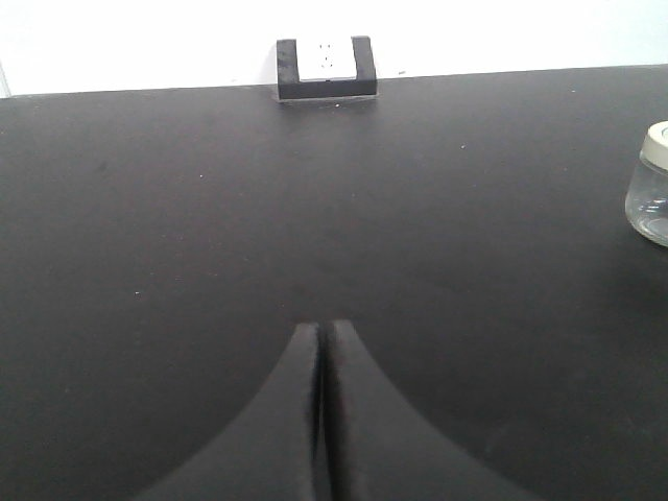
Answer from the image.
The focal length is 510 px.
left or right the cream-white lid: right
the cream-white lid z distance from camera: 38.5 centimetres
